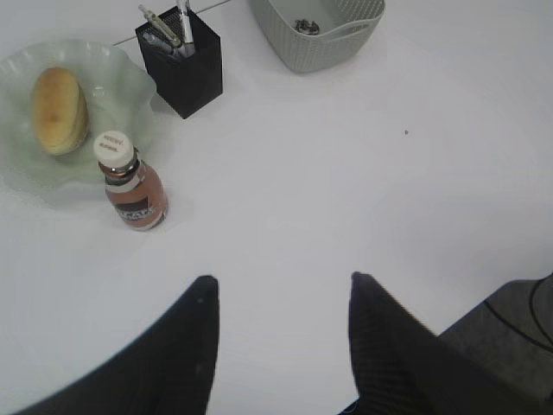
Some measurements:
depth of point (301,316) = 496 millimetres
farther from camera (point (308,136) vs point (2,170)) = point (308,136)
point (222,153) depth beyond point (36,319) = 101 millimetres
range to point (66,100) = 506 millimetres
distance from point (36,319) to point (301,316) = 293 millimetres
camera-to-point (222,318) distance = 487 millimetres
